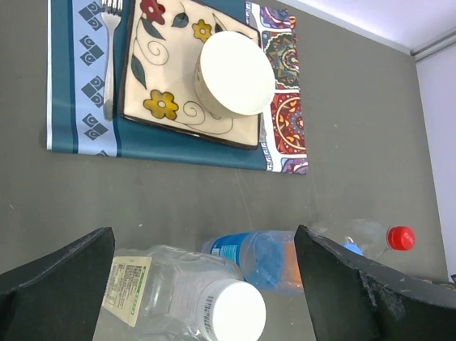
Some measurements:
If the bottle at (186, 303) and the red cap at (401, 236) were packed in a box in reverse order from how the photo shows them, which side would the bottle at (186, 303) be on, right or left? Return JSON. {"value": "right"}
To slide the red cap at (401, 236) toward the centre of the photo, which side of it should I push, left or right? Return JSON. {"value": "right"}
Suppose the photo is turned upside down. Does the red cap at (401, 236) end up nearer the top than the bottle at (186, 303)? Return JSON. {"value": "no"}
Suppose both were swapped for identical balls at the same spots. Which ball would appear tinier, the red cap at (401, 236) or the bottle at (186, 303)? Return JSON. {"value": "the red cap"}
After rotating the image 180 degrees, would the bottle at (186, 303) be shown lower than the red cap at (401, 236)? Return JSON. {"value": "no"}
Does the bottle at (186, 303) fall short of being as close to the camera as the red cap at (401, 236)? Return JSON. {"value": "no"}
